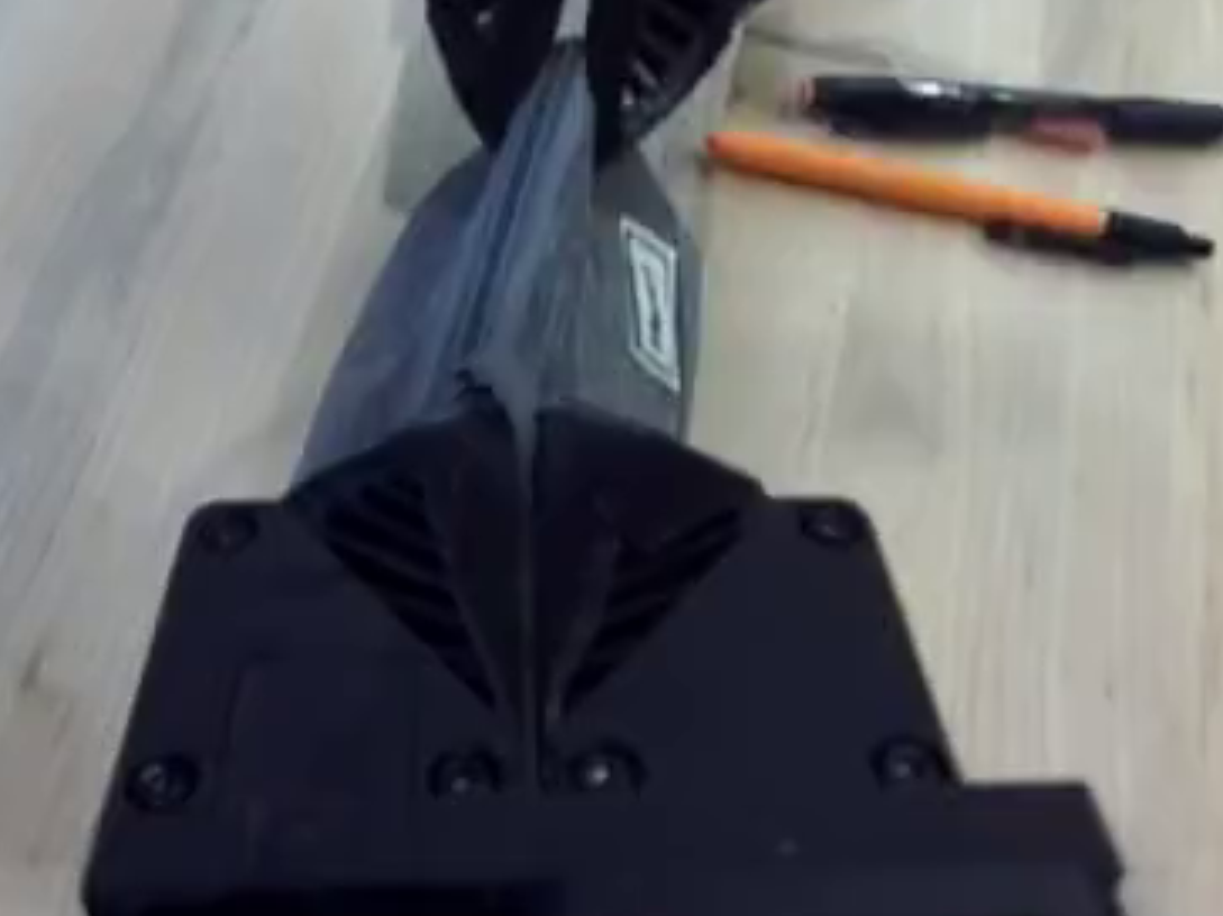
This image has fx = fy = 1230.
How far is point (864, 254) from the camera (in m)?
0.343
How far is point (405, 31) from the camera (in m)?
0.357
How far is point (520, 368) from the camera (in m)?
0.207
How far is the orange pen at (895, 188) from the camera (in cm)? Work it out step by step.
True size ~ 14.2 cm
Edges: (707, 145), (1196, 258)
Size in pixels = sqrt((1196 - 707)**2 + (258 - 145)**2) = 502 px
Distance from the camera = focal length * true size / size in pixels = 1230 * 14.2 / 502 = 34.8 cm
